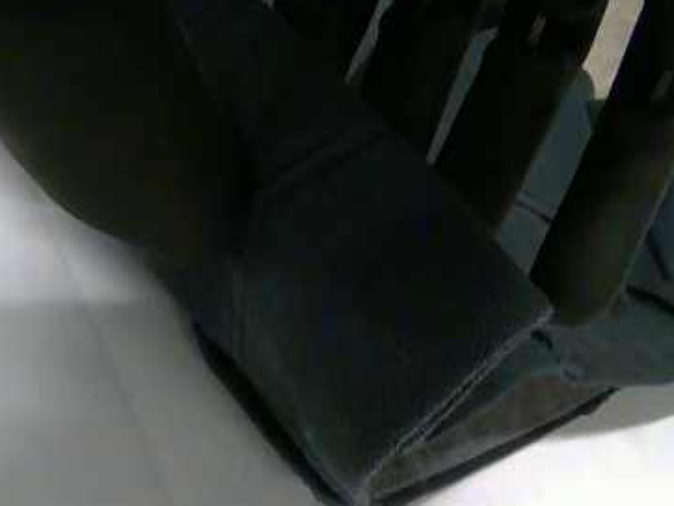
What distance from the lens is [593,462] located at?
24.0 centimetres

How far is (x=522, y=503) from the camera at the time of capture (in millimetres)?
202

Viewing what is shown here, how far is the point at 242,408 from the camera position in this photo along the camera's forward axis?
16.3cm

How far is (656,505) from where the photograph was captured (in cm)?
24.3

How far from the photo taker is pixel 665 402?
1.015 feet

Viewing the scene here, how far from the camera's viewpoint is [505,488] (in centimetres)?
20.2

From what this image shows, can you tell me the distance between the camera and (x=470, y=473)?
0.647 feet

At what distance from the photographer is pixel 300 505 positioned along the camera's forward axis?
155 millimetres

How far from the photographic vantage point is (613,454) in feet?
0.82
